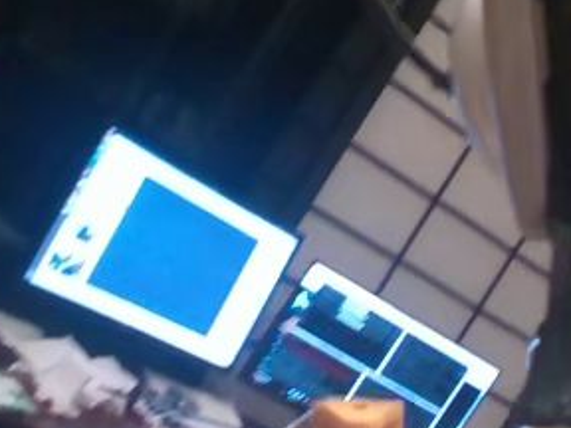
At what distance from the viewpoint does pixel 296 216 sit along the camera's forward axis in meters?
3.573

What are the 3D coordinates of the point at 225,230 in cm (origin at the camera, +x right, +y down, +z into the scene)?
(-12.7, 3.6, 256.9)

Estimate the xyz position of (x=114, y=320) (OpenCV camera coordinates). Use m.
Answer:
(-0.347, 0.216, 2.491)

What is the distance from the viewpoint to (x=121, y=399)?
2346 mm

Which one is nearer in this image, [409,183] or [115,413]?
[115,413]

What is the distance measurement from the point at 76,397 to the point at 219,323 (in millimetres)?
478

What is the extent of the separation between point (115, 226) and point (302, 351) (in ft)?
1.777

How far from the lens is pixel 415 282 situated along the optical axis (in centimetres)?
379.1

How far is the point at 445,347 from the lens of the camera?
2870 millimetres

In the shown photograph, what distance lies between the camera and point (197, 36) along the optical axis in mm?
3374

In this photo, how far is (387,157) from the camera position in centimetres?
368.3

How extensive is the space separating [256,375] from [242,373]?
3.2 centimetres

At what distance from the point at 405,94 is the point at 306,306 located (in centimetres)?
116.0

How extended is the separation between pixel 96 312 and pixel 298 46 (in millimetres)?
1300

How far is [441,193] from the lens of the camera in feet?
12.375

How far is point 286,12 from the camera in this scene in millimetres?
3477

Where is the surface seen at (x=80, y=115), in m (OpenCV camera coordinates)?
(-0.538, -0.258, 3.267)

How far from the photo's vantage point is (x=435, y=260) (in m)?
3.801

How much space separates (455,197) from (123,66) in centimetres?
113.5
